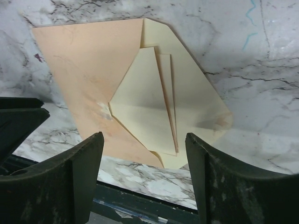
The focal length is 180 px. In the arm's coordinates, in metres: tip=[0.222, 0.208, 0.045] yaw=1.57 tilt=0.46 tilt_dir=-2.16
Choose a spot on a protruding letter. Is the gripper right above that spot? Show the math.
Protruding letter: at (140, 109)
Spot straight below the gripper: (157, 116)
Gap right in the picture ≈ -0.017 m
Gap up in the picture ≈ 0.004 m
Picture right, in the arm's axes = (cos(yaw), sin(yaw)) = (cos(1.57), sin(1.57)) = (0.001, 1.000)
Picture up, in the arm's axes = (-sin(yaw), cos(yaw)) = (-1.000, 0.001)
Move = gap right · picture right + gap up · picture up = -0.017 · (0.001, 1.000) + 0.004 · (-1.000, 0.001) = (-0.004, -0.017) m
New position = tip + move = (0.222, 0.208) + (-0.004, -0.017) = (0.218, 0.191) m
Distance to move = √((-0.004)² + (-0.017)²) = 0.017 m
Lined up (within 0.02 m)? 0.017 < 0.02, so yes
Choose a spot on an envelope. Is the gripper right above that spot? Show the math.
Envelope: at (89, 70)
Spot straight below the gripper: (157, 116)
Gap right in the picture ≈ -0.067 m
Gap up in the picture ≈ 0.038 m
Picture right, in the arm's axes = (cos(yaw), sin(yaw)) = (cos(1.57), sin(1.57)) = (0.001, 1.000)
Picture up, in the arm's axes = (-sin(yaw), cos(yaw)) = (-1.000, 0.001)
Move = gap right · picture right + gap up · picture up = -0.067 · (0.001, 1.000) + 0.038 · (-1.000, 0.001) = (-0.038, -0.067) m
New position = tip + move = (0.222, 0.208) + (-0.038, -0.067) = (0.184, 0.141) m
Distance to move = √((-0.038)² + (-0.067)²) = 0.077 m
Lined up (within 0.02 m)? 0.077 ≥ 0.02, so no
